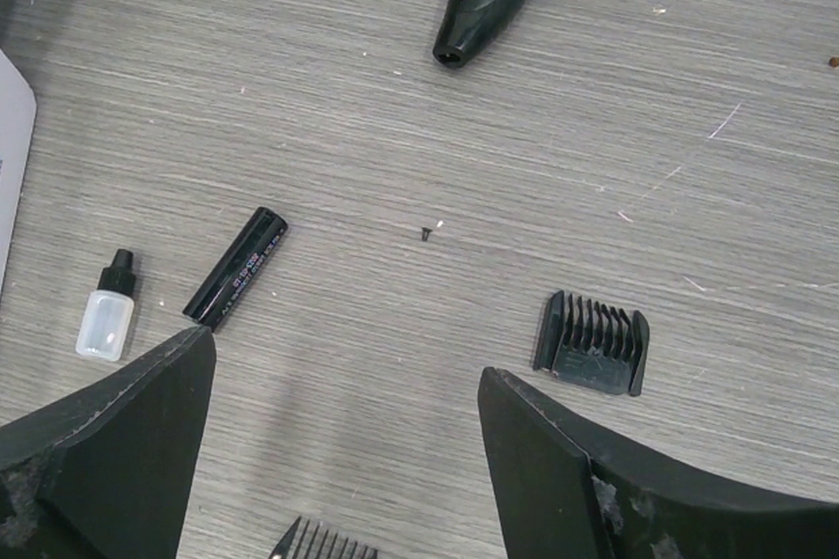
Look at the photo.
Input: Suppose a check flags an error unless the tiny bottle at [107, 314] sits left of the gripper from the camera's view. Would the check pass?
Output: Yes
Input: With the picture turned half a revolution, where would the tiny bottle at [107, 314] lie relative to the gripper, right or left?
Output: Right
